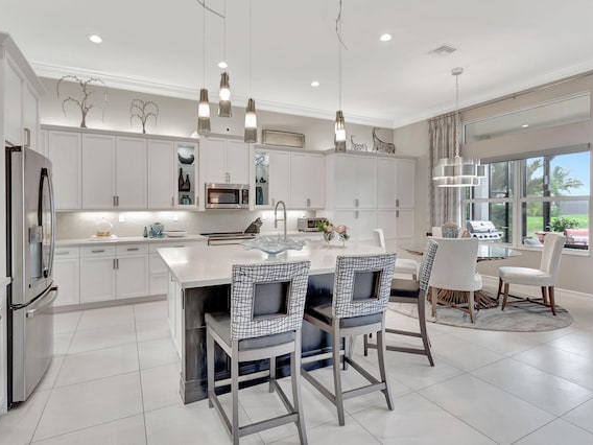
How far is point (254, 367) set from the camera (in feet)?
8.36

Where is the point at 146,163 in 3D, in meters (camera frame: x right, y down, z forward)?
(-2.18, -0.86, 4.83)

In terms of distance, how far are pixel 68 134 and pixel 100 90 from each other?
89 cm

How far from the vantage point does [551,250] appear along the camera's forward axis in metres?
4.23

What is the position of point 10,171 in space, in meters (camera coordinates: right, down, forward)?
(-1.82, -0.32, 2.09)

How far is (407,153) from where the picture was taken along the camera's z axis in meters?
7.21

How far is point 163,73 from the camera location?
15.4ft

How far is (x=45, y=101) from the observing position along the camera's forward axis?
446cm

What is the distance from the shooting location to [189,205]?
16.9ft

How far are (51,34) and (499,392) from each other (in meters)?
5.45

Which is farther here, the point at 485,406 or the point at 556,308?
the point at 556,308

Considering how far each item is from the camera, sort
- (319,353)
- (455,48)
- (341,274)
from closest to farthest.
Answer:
(341,274)
(319,353)
(455,48)

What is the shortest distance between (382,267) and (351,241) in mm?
3962

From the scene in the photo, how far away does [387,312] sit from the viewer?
14.2 feet

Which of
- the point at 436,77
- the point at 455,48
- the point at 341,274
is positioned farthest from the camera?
the point at 436,77

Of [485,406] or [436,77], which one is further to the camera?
[436,77]

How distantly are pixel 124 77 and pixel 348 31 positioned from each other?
3259 mm

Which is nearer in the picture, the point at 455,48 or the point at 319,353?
the point at 319,353

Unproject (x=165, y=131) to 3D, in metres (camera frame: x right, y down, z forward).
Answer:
(-2.06, -1.43, 5.21)

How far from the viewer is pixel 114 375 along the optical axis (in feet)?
8.64

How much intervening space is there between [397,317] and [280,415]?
94.0 inches

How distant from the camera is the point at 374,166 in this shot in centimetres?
657

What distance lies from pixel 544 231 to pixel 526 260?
510mm
